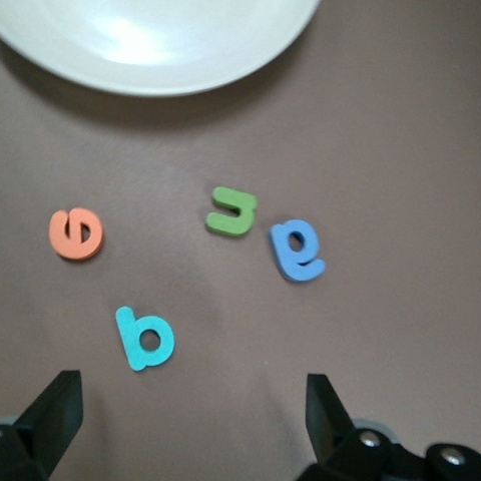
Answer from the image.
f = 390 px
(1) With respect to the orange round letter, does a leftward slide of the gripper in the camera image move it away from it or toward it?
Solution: Toward it.
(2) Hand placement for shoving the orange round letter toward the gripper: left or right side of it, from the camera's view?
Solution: Left.
